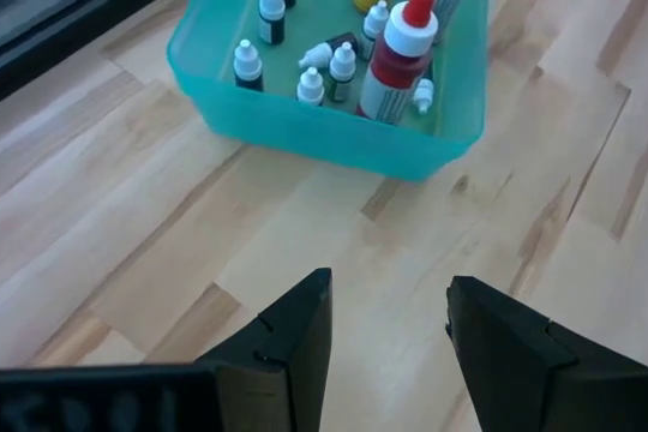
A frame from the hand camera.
Which way along the left-right axis of the frame is the hand from the taller red bottle seen at 406,41? left
Hey, in this wrist-cam shot, is the teal tray seen at 402,150 down or up from the taller red bottle seen at 406,41? down
which way from the teal tray seen at 402,150 are the jaws in the image, right or left? left
